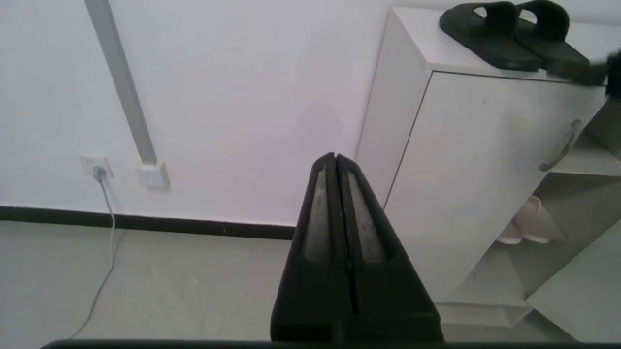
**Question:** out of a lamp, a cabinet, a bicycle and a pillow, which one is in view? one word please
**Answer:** cabinet

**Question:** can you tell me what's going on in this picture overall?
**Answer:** it's an indoor view of a plain white wall with a pale floor and a dark baseboard. a white cabinet stands on the right with dark sandals on top and its lower shelves partly open. a dark gripper points into the scene from the bottom.

**Question:** dist the point at (563, 145) to the surface at (245, 204) (centimeters)? A rough figure will do. Tell me briefly.
**Answer:** Roughly 75 cm in a straight line.

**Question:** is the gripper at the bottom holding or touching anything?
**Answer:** no, it doesn't look like it's holding or touching anything.

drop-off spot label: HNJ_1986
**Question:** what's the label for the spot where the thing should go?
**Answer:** it's HNJ_1986

